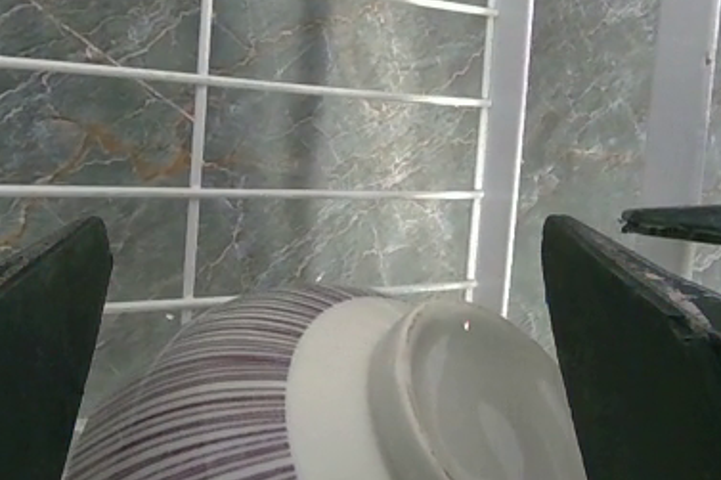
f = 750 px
Query: Please tell me the depth of the striped bowl seen at [425, 433] as seen from the camera. Give it in centimeters.
Result: approx. 11.1 centimetres
Query: I need to line up with the striped bowl seen at [425, 433]. How far sideways, in centimeters?
Result: right 1.6 centimetres
